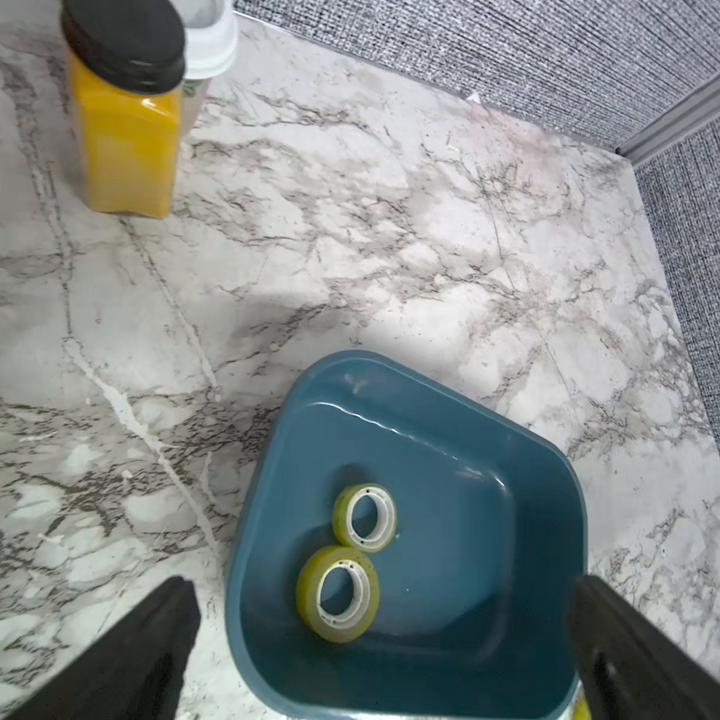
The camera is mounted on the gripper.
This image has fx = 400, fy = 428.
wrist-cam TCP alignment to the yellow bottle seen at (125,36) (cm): 9.3 left; 12.3 up
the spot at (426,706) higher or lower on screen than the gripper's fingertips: lower
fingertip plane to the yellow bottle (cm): 12.3
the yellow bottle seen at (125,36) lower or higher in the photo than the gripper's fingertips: higher
